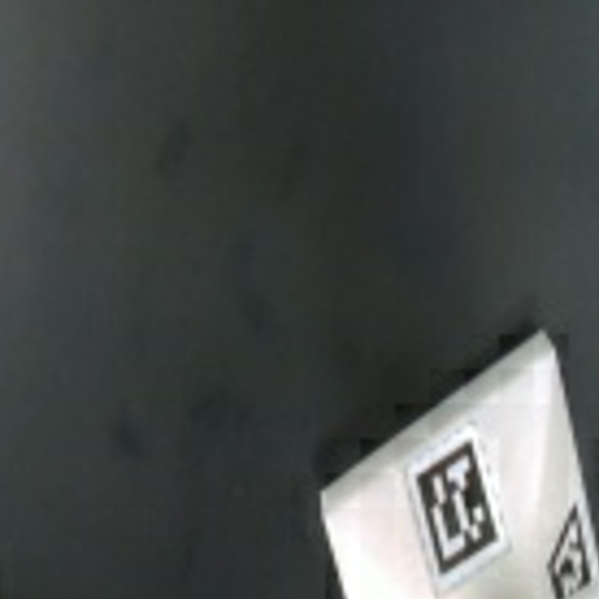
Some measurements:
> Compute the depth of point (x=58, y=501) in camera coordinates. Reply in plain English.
By my estimate, point (x=58, y=501) is 25.0 centimetres from the camera.
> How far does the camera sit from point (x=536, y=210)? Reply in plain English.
Point (x=536, y=210) lies at roughly 23.9 centimetres from the camera.
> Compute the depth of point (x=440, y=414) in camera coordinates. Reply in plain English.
From the viewpoint of this photo, point (x=440, y=414) is 24.7 centimetres away.
